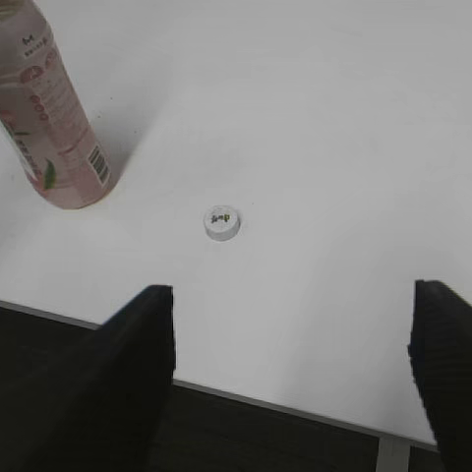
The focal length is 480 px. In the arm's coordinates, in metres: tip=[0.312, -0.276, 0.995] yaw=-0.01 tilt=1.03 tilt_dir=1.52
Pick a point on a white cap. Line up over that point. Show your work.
White cap: pixel (221, 218)
Where the gripper would land: (266, 463)
Offset right in the image: about -0.042 m
Offset up in the image: about 0.184 m
Image right, in the arm's axes = (cos(yaw), sin(yaw)) = (cos(-0.01), sin(-0.01)) = (1.000, -0.010)
Image up, in the arm's axes = (-sin(yaw), cos(yaw)) = (0.010, 1.000)
Move = offset right * image right + offset up * image up = -0.042 * (1.000, -0.010) + 0.184 * (0.010, 1.000) = (-0.040, 0.184) m
Target = tip + move = (0.312, -0.276) + (-0.040, 0.184) = (0.272, -0.092) m
Distance to move = sqrt((-0.040)^2 + 0.184^2) = 0.188 m
Lined up to begin with (within 0.02 m)? 0.188 >= 0.02, so no
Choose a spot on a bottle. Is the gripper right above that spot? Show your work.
Bottle: pixel (30, 97)
Where the gripper would land: (266, 463)
Offset right in the image: about -0.165 m
Offset up in the image: about 0.207 m
Image right, in the arm's axes = (cos(yaw), sin(yaw)) = (cos(-0.01), sin(-0.01)) = (1.000, -0.010)
Image up, in the arm's axes = (-sin(yaw), cos(yaw)) = (0.010, 1.000)
Move = offset right * image right + offset up * image up = -0.165 * (1.000, -0.010) + 0.207 * (0.010, 1.000) = (-0.163, 0.209) m
Target = tip + move = (0.312, -0.276) + (-0.163, 0.209) = (0.149, -0.067) m
Distance to move = sqrt((-0.163)^2 + 0.209^2) = 0.265 m
Lined up (within 0.02 m)? 0.265 >= 0.02, so no
